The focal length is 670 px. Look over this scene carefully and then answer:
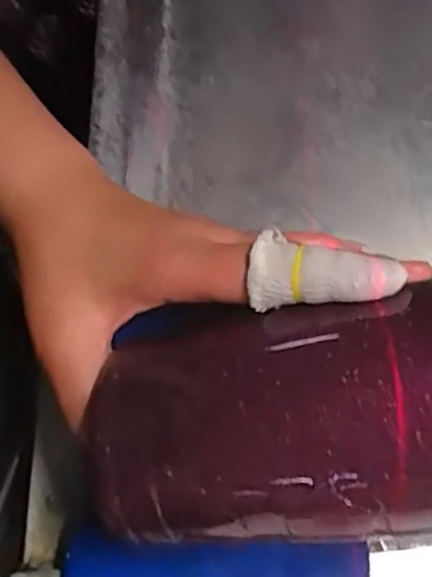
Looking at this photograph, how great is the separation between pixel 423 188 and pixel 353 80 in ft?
0.271

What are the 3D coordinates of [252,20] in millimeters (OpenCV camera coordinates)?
(22, -176, 425)

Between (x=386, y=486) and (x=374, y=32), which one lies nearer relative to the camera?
(x=386, y=486)

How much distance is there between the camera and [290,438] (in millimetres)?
221

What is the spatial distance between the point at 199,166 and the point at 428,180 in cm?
13.0

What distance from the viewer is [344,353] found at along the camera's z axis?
0.219m

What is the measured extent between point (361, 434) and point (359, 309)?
1.64 inches

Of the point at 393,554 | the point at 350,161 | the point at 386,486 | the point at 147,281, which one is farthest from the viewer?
the point at 350,161

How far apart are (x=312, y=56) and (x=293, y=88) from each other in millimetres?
33

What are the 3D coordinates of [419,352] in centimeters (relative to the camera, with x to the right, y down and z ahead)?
(6.4, 2.0, 20.9)

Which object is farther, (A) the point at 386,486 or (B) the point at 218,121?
(B) the point at 218,121

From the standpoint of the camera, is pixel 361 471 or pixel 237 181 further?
pixel 237 181

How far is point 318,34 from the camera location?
0.420m

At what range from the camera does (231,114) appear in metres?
0.393

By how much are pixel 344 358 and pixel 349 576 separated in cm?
11.1

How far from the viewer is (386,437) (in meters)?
0.211

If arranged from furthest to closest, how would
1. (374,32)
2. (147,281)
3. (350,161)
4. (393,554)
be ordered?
1. (374,32)
2. (350,161)
3. (393,554)
4. (147,281)

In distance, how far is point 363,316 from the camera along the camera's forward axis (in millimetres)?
231

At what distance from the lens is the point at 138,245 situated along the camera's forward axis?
268 millimetres

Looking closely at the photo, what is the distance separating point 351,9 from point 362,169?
13.0 centimetres

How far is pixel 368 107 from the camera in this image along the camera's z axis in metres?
0.384

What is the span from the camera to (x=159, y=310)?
27.3 cm

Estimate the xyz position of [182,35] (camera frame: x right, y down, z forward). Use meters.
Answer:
(-0.022, -0.159, 0.415)
